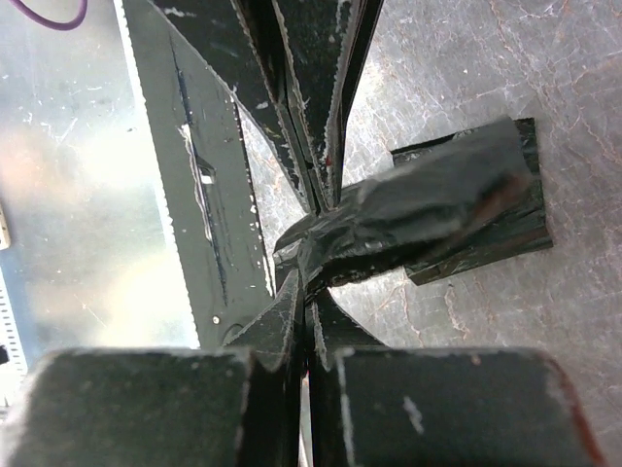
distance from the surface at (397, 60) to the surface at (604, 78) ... 15.6 centimeters
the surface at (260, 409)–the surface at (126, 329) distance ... 52.9 centimeters
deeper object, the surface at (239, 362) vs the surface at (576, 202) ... The surface at (576, 202)
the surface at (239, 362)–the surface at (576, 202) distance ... 34.6 centimeters
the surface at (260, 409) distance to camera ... 4.3 centimeters
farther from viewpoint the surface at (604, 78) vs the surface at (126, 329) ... The surface at (126, 329)
